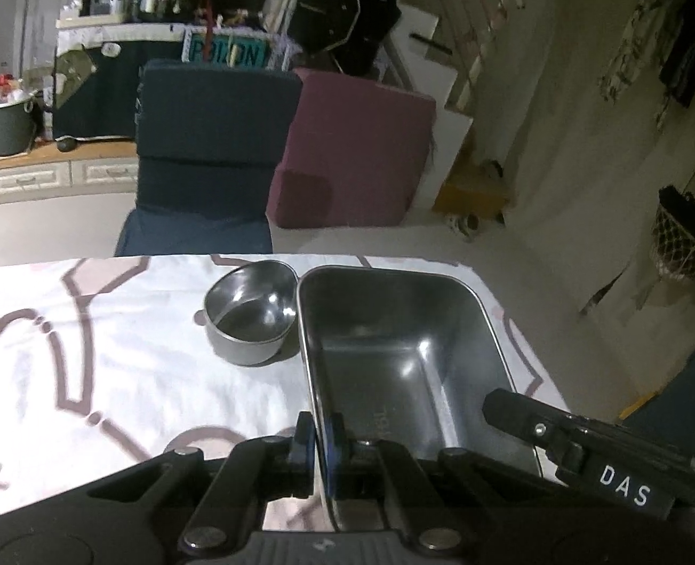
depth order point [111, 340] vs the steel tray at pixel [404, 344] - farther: point [111, 340]
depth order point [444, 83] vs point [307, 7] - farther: point [444, 83]
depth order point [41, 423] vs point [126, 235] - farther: point [126, 235]
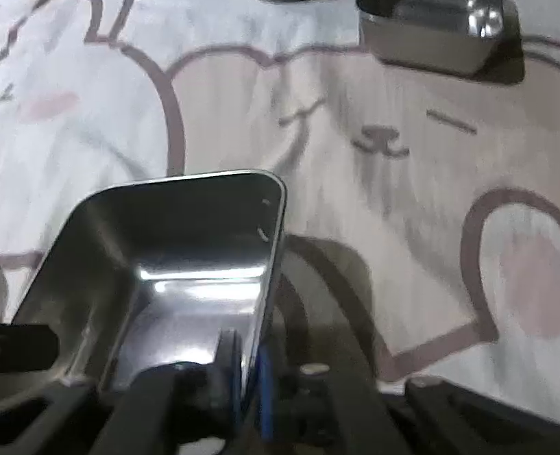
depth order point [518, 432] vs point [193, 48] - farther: point [193, 48]
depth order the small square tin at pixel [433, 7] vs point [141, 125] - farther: the small square tin at pixel [433, 7]
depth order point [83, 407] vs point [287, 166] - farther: point [287, 166]
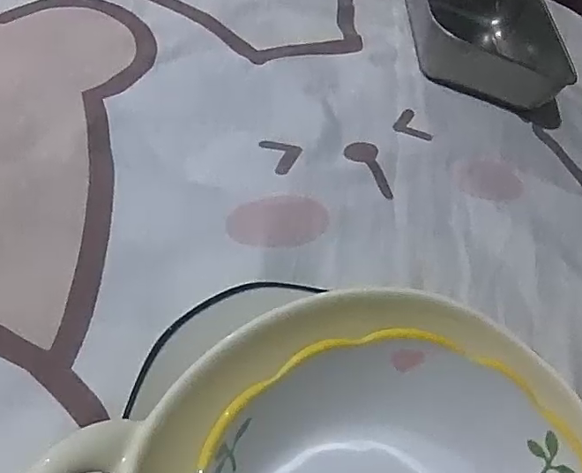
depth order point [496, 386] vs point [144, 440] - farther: point [496, 386]
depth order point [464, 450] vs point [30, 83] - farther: point [30, 83]
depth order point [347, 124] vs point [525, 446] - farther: point [347, 124]
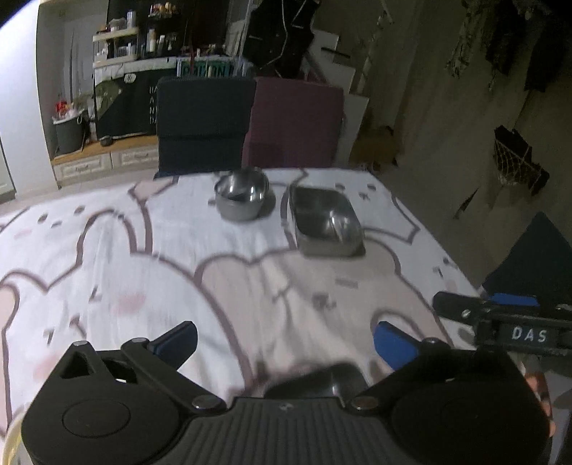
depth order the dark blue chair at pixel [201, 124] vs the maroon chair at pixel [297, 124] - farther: the maroon chair
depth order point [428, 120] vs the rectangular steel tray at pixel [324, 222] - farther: point [428, 120]
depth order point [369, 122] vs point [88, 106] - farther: point [369, 122]
